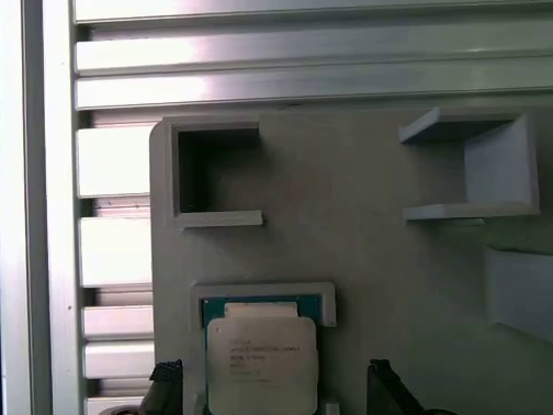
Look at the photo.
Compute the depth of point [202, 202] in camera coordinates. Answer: The depth is 18.4 centimeters.
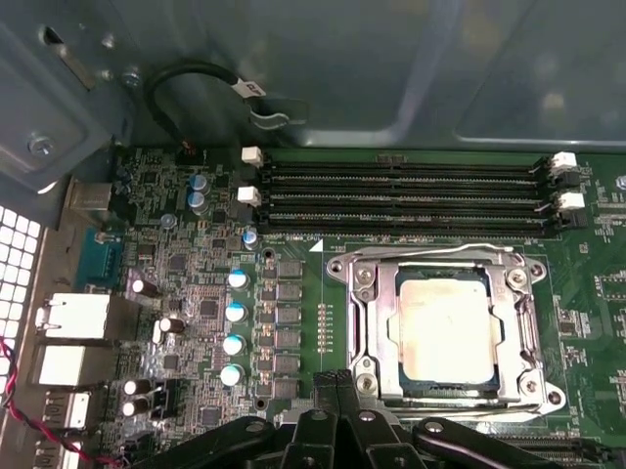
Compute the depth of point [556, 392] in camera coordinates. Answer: The depth is 16.6 centimeters.
